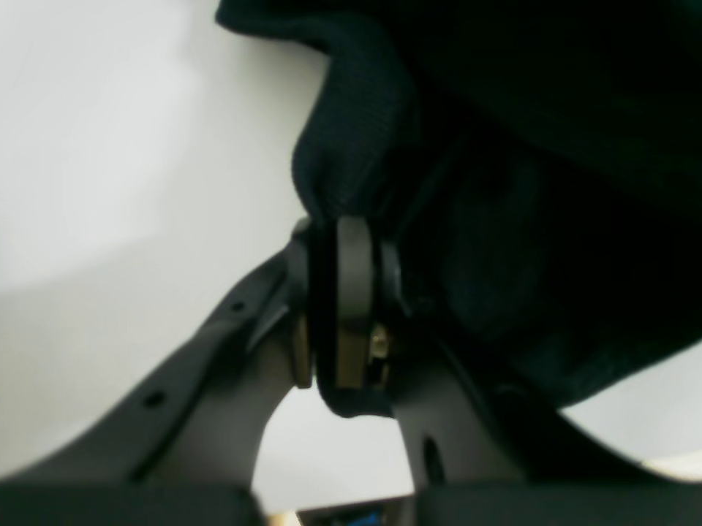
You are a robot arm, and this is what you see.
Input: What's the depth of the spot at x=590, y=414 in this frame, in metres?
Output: approximately 0.184m
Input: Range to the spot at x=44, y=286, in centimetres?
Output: approximately 19.4cm
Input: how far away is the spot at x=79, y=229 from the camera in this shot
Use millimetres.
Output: approximately 179mm
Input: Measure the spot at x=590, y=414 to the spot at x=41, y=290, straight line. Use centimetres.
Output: approximately 27.3cm
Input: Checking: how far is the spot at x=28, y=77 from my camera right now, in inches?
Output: approximately 6.2in
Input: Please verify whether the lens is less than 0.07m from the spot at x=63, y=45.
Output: no
